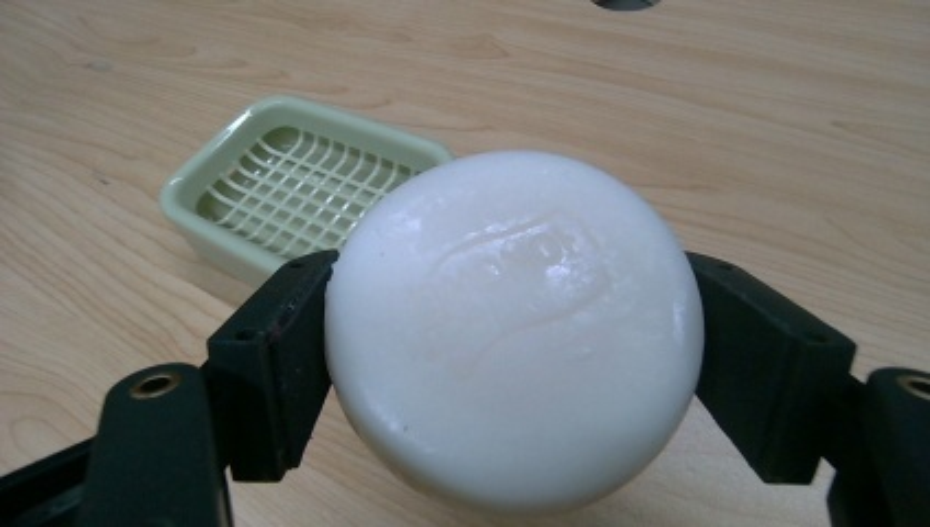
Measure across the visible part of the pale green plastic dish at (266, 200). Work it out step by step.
Actual size: about 9.3 cm
Opposite edges: (200, 251), (367, 119)
Apparent size = sqrt((367 - 200)^2 + (251 - 119)^2) = 213 px
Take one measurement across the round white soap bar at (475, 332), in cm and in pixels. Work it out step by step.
Actual size: about 6.3 cm
Opposite edges: (327, 332), (700, 332)
Apparent size = 700 - 327 = 373 px
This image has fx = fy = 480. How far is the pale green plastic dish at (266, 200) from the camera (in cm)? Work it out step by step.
Distance = focal length * actual size / apparent size = 480 * 9.3 / 213 = 21.0 cm
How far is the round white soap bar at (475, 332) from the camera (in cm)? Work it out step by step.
Distance = focal length * actual size / apparent size = 480 * 6.3 / 373 = 8.1 cm
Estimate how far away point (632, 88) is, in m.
0.257
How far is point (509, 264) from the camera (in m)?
0.080
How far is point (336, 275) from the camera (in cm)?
8.7
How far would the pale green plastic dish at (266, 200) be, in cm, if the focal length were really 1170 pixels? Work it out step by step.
Distance = focal length * actual size / apparent size = 1170 * 9.3 / 213 = 51.1 cm
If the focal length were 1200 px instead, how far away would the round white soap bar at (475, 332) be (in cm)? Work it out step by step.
Distance = focal length * actual size / apparent size = 1200 * 6.3 / 373 = 20.3 cm
